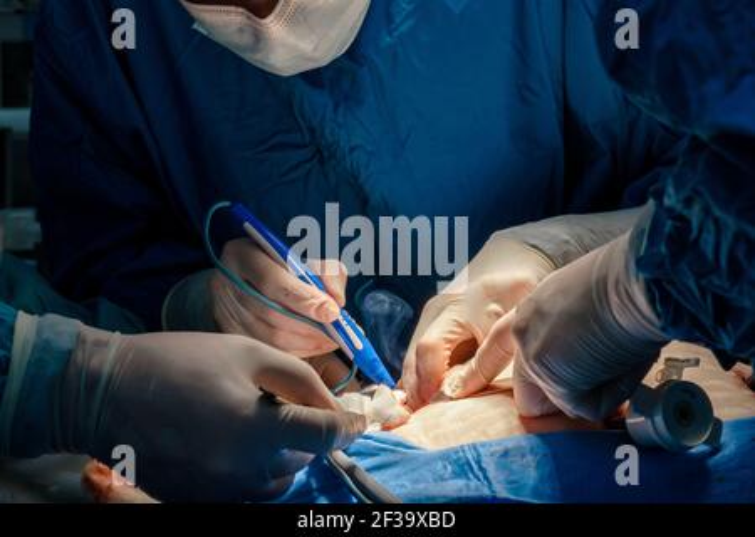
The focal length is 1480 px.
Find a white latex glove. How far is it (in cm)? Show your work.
Position in the image: (497, 292)
Edge pixels: (401, 378), (640, 210)
Apparent size = √((640 - 401)² + (378 - 210)²) = 292 px
True size ≈ 22.7 cm
Depth = focal length × true size / apparent size = 1480 × 22.7 / 292 = 115.1 cm
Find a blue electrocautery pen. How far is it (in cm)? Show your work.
Position in the image: (309, 277)
Edge pixels: (237, 203), (391, 386)
Apparent size = √((391 - 237)² + (386 - 203)²) = 239 px
True size ≈ 17.9 cm
Depth = focal length × true size / apparent size = 1480 × 17.9 / 239 = 110.8 cm
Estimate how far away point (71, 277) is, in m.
1.338
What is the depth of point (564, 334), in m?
1.016
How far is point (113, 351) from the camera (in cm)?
99.3
